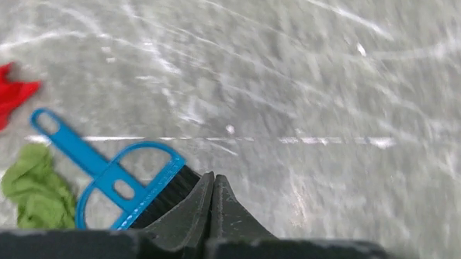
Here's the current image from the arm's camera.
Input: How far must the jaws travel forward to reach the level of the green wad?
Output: About 0.044 meters.
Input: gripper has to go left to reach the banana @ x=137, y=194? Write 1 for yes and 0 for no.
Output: Not in this picture.
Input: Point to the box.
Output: No box in this image.
